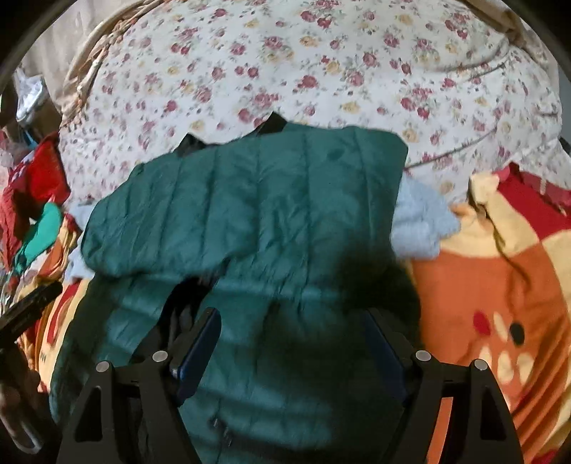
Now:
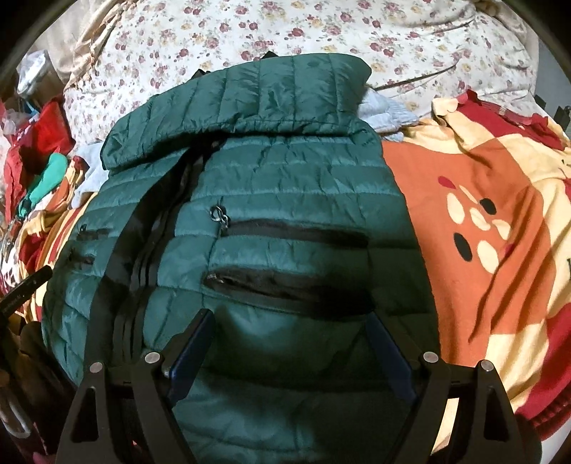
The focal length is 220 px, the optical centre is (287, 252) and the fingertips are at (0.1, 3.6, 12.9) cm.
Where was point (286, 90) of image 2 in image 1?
[296, 210]
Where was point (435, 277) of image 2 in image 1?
out of view
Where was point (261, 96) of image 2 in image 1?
[261, 219]
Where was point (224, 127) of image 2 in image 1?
[211, 276]
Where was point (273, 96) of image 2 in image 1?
[278, 219]
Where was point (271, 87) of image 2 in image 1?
[275, 202]
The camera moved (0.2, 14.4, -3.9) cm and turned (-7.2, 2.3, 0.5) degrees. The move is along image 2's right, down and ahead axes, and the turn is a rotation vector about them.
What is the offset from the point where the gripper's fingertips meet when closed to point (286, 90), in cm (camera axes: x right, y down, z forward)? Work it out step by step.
In image 1: (296, 210)
Lens distortion: too large to triangulate
Estimated depth ≈ 22.1 cm
Right of the camera ≈ -0.2 cm
Down from the camera ≈ -20.3 cm
Offset = (right, down, depth) - fingertips = (-0.2, -20.3, 22.1) - (0.1, 3.6, 12.9) = (-0.3, -23.9, 9.2) cm
Between the fingers? no
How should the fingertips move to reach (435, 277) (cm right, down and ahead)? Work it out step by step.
In image 1: out of view, so can't triangulate
Estimated depth ≈ 14.5 cm
Right of the camera ≈ 11.7 cm
Down from the camera ≈ 2.0 cm
Offset = (right, down, depth) - fingertips = (11.7, 2.0, 14.5) - (0.1, 3.6, 12.9) = (11.6, -1.6, 1.6) cm
Between the fingers? no
